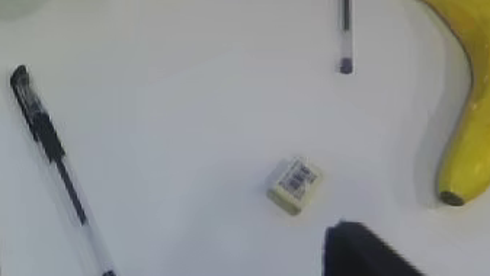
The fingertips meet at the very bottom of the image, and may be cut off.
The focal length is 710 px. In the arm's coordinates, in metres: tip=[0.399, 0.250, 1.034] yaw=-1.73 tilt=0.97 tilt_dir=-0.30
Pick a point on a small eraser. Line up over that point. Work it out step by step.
Small eraser: at (298, 176)
Spot straight below the gripper: below the image
Gap right in the image ≈ 0.142 m
Gap up in the image ≈ 0.156 m
Image right, in the arm's axes = (cos(yaw), sin(yaw)) = (cos(-1.73), sin(-1.73)) = (-0.159, -0.987)
Image up, in the arm's axes = (-sin(yaw), cos(yaw)) = (0.987, -0.159)
Move = gap right · image right + gap up · image up = 0.142 · (-0.159, -0.987) + 0.156 · (0.987, -0.159) = (0.131, -0.165) m
Goal = tip + move = (0.399, 0.250) + (0.131, -0.165) = (0.530, 0.085) m
Distance to move = √(0.131² + (-0.165)²) = 0.211 m
Lined up before moving (within 0.02 m)? 0.211 ≥ 0.02, so no
